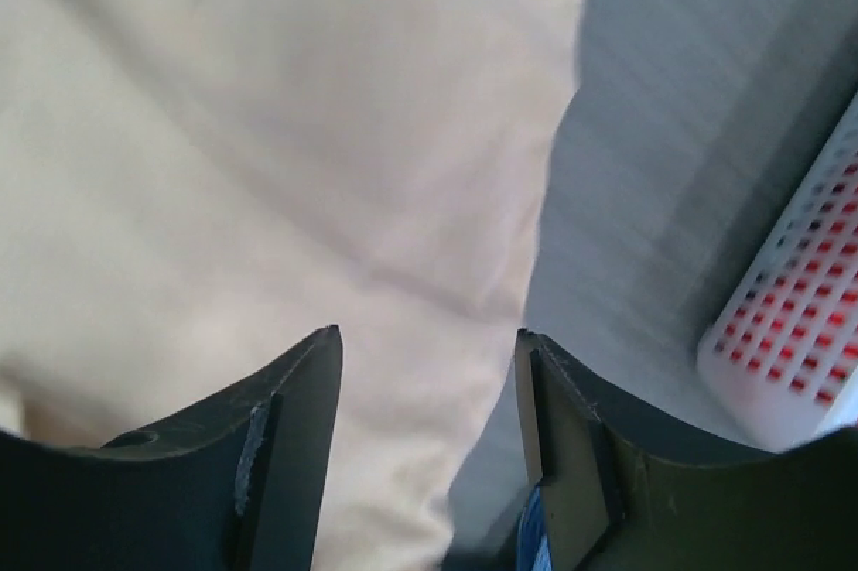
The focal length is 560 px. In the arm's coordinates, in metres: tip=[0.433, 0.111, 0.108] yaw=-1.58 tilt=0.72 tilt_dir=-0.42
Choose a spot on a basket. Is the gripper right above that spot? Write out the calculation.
Basket: at (795, 355)
Spot straight below the gripper: (361, 275)
Error right in the image ~ 0.177 m
Error up in the image ~ -0.033 m
Image right, in the arm's axes = (cos(yaw), sin(yaw)) = (cos(-1.58), sin(-1.58)) = (-0.009, -1.000)
Image up, in the arm's axes = (-sin(yaw), cos(yaw)) = (1.000, -0.009)
Move = error right * image right + error up * image up = 0.177 * (-0.009, -1.000) + (-0.033) * (1.000, -0.009) = (-0.035, -0.177) m
New position = tip + move = (0.433, 0.111) + (-0.035, -0.177) = (0.398, -0.066) m
Distance to move = sqrt((-0.035)**2 + (-0.177)**2) = 0.180 m
Lined up (within 0.02 m)? 0.180 >= 0.02, so no
